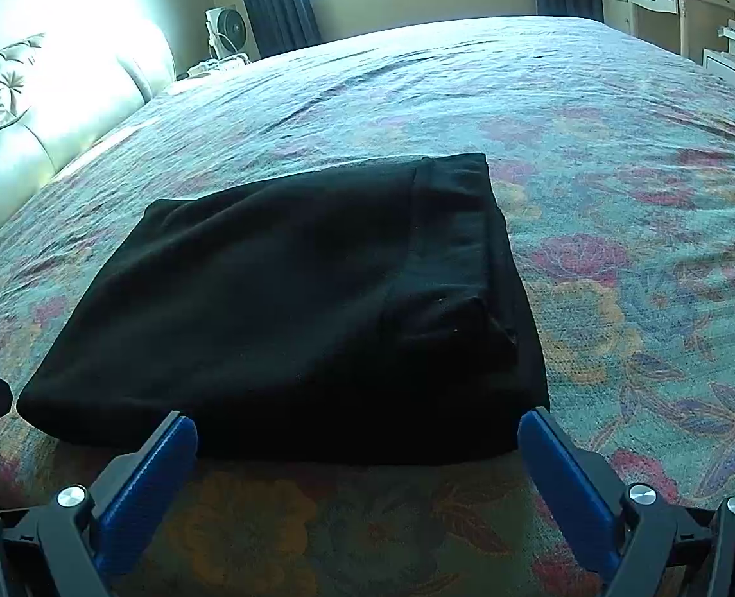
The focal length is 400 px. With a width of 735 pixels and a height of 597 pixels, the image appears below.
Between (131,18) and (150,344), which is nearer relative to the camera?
(150,344)

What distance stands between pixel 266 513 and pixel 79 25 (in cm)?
198.4

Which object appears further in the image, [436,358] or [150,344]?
[150,344]

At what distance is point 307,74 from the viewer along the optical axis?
2.831 feet

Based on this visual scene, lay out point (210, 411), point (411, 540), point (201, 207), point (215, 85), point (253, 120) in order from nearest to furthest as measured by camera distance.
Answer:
point (411, 540), point (210, 411), point (201, 207), point (253, 120), point (215, 85)

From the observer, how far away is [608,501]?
0.212ft

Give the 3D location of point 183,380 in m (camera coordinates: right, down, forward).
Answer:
(-0.088, 0.040, 0.172)

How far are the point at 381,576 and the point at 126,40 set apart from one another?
6.774ft

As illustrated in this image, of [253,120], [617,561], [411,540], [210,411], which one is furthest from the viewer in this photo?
[253,120]

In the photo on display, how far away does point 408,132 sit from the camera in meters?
0.438

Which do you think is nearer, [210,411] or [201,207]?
[210,411]

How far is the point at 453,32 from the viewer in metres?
1.040

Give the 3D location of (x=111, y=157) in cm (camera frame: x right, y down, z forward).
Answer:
(-67.7, -37.5, 83.8)

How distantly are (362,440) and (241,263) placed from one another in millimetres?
124

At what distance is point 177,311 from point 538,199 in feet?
0.894

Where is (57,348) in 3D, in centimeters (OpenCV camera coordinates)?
(-21.8, 3.5, 21.4)

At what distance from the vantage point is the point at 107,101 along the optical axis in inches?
46.49

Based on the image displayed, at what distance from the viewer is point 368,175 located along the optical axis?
0.244 meters

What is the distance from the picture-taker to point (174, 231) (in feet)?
0.936

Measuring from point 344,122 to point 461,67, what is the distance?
1.039ft

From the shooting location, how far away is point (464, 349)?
151mm

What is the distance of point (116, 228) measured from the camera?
45.2 cm

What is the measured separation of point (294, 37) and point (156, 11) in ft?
3.823
